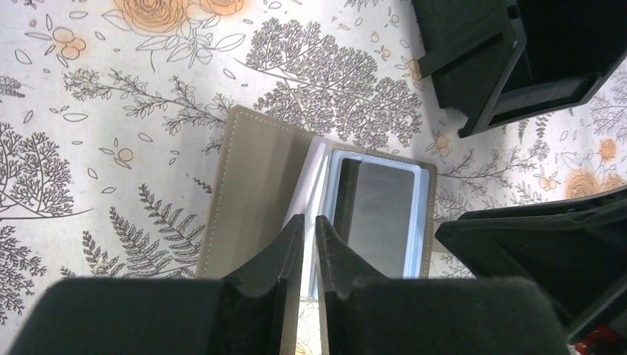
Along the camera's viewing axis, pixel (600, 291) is 137 mm out.
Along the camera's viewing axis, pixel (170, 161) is 183 mm out.
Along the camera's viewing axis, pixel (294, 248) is 105 mm out.
